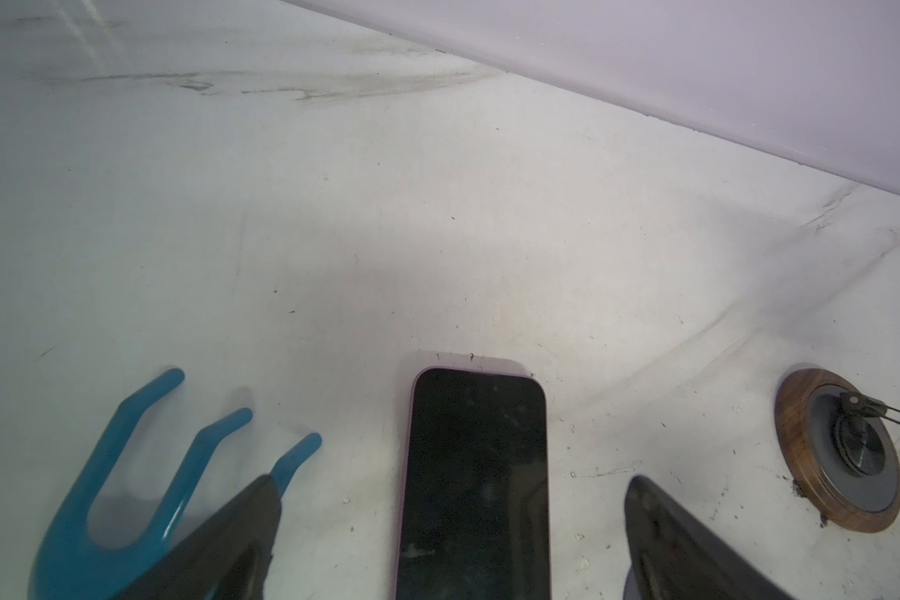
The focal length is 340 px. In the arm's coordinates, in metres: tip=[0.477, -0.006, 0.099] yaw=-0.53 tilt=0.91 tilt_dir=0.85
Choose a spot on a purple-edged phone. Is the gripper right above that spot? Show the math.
Purple-edged phone: at (478, 508)
Going straight down, the gripper lands at: (422, 483)
Error right in the image ≈ 0.027 m
Error up in the image ≈ -0.010 m
Image right, in the arm's axes = (cos(yaw), sin(yaw)) = (cos(-0.53), sin(-0.53)) = (0.863, -0.506)
Image up, in the arm's axes = (-sin(yaw), cos(yaw)) = (0.506, 0.863)
Move = error right × image right + error up × image up = 0.027 × (0.863, -0.506) + (-0.010) × (0.506, 0.863) = (0.018, -0.022) m
Goal = tip + move = (0.477, -0.006) + (0.018, -0.022) = (0.495, -0.028) m
Distance to move = √(0.018² + (-0.022)²) = 0.028 m
Lined up (within 0.02 m)? 0.028 ≥ 0.02, so no
